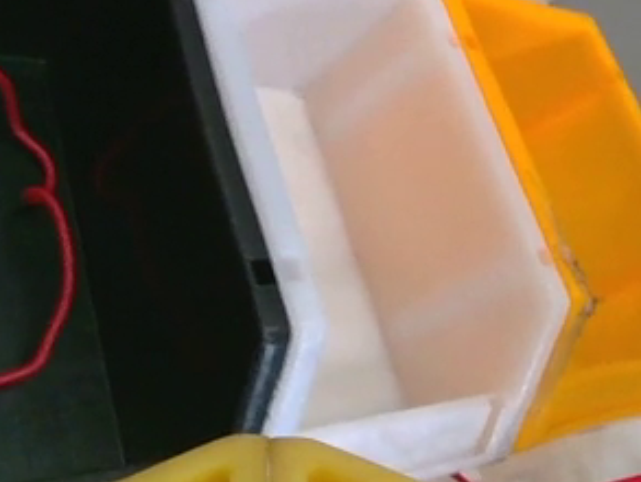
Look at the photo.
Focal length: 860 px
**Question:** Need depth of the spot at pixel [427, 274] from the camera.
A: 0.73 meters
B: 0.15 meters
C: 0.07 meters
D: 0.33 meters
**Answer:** D: 0.33 meters

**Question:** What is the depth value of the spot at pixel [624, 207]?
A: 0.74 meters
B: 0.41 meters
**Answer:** B: 0.41 meters

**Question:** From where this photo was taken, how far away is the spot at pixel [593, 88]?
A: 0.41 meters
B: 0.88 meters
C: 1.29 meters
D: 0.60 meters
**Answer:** A: 0.41 meters

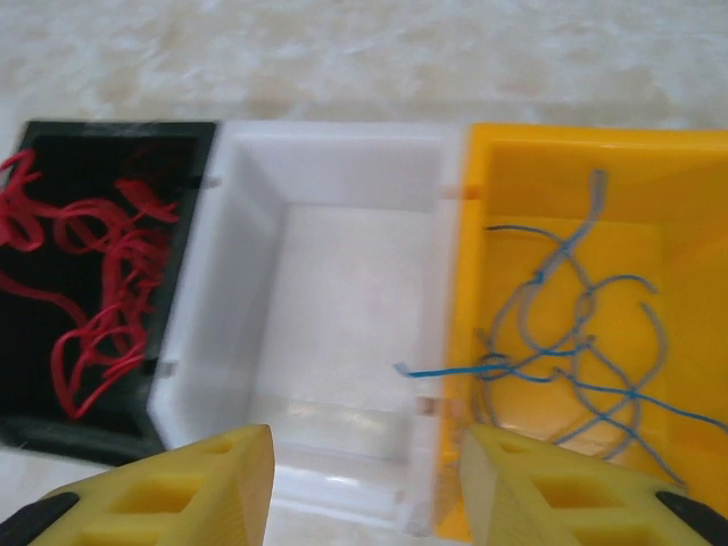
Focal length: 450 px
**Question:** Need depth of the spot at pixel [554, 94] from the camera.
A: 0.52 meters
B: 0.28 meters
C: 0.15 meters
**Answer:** B: 0.28 meters

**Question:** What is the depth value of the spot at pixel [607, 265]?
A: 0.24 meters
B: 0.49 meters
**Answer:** A: 0.24 meters

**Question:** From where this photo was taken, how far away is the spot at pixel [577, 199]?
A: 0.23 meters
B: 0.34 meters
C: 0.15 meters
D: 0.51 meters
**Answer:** A: 0.23 meters

